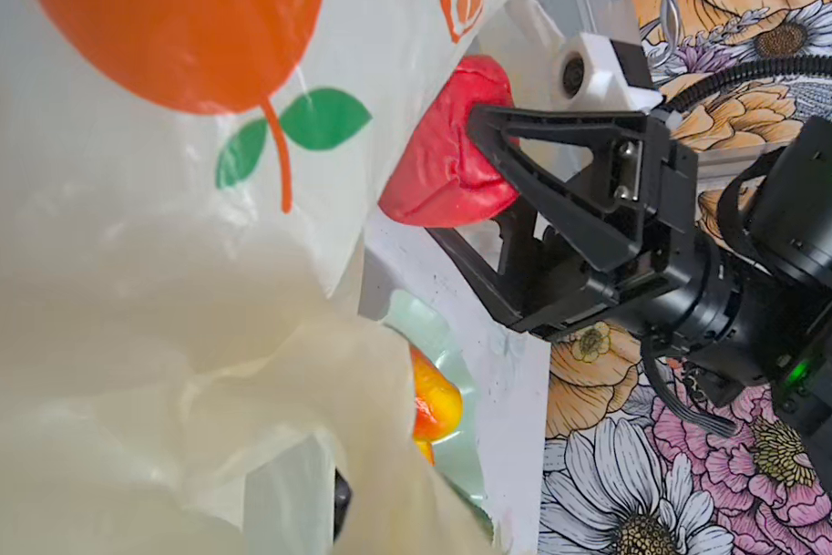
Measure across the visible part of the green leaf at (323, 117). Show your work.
Physical size ≈ 1.6 cm
Edges: (295, 142), (350, 95)
Size in pixels = √((350 − 295)² + (142 − 95)²) = 72 px
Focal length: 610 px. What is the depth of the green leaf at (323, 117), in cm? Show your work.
Depth = focal length × physical size / size in pixels = 610 × 1.6 / 72 = 13.6 cm
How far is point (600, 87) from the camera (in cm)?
30.2
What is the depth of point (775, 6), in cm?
65.3
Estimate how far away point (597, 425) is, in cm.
87.9
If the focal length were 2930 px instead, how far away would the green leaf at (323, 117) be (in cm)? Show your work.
Depth = focal length × physical size / size in pixels = 2930 × 1.6 / 72 = 65.1 cm
